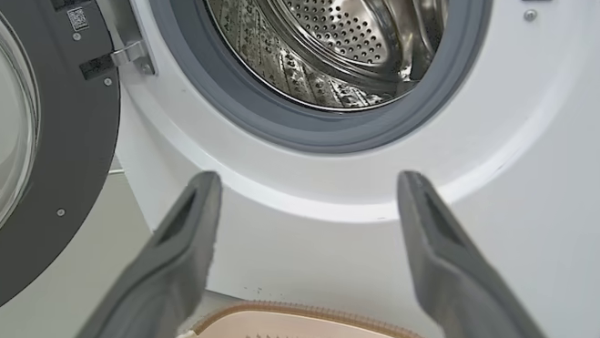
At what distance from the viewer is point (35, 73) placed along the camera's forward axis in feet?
1.417

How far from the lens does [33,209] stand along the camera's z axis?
468mm

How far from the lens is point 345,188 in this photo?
1.699ft

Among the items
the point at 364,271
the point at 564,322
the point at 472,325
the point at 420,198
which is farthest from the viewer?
the point at 364,271

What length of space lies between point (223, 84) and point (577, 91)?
359mm

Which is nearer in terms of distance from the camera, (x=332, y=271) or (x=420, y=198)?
(x=420, y=198)

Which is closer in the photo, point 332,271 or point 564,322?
point 564,322

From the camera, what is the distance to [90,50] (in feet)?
1.552

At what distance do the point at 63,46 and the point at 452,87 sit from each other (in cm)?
38.2

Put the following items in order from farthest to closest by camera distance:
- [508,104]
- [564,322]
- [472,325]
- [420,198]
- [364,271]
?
[364,271]
[564,322]
[508,104]
[420,198]
[472,325]

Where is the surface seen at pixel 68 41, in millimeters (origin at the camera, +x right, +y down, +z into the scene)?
(-237, -130, 453)

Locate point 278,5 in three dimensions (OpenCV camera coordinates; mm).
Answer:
(-43, -305, 829)

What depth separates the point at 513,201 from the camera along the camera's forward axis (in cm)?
42.0

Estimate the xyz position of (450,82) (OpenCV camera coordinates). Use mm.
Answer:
(133, -77, 399)

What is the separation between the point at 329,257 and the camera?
0.573 meters

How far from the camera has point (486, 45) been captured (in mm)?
371

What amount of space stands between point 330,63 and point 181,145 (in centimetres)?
35.2

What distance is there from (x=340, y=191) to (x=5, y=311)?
722 mm

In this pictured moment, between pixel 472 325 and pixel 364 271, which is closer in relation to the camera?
pixel 472 325

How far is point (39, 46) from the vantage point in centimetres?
43.1

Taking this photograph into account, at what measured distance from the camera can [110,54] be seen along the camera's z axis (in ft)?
1.623

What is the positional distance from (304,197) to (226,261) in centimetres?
19.2

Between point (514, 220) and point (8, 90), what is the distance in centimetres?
49.8
